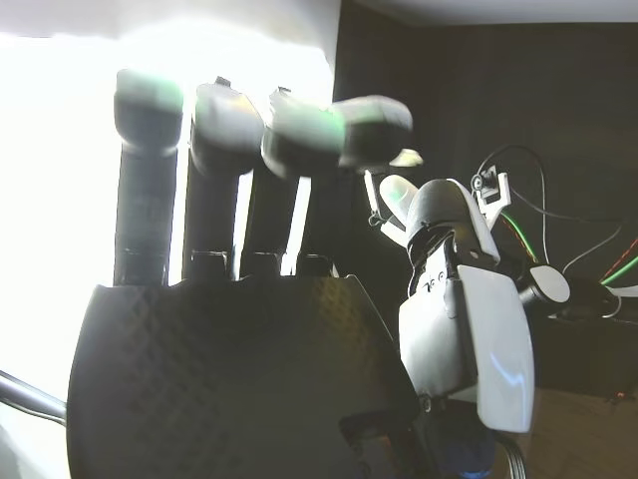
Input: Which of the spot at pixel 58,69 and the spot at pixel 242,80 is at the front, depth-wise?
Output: the spot at pixel 58,69
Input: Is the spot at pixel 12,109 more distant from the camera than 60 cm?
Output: no
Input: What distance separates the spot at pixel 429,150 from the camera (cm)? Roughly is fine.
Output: 72 cm
